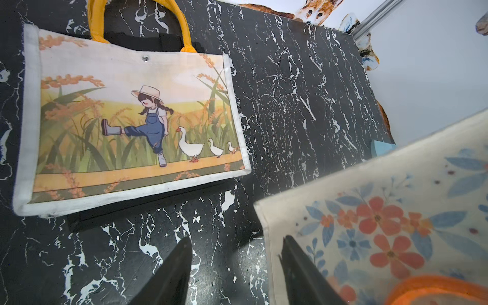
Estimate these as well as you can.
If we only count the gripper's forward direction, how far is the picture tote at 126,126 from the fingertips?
Approximately 211 millimeters
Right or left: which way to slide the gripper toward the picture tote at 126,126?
Left
